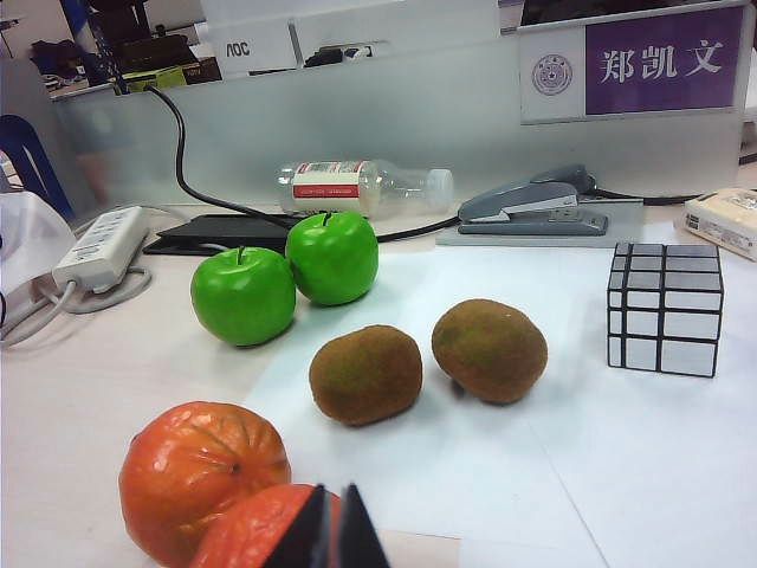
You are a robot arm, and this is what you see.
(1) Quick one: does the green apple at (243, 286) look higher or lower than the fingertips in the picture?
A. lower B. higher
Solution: B. higher
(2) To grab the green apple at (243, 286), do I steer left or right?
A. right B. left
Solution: B. left
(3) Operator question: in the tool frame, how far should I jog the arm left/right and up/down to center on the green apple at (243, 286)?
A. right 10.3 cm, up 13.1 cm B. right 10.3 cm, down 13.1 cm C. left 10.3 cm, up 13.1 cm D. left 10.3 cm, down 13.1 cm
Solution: D. left 10.3 cm, down 13.1 cm
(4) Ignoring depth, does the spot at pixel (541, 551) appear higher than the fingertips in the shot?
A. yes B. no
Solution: B. no
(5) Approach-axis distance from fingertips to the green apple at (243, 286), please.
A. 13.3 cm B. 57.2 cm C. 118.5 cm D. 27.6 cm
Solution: D. 27.6 cm
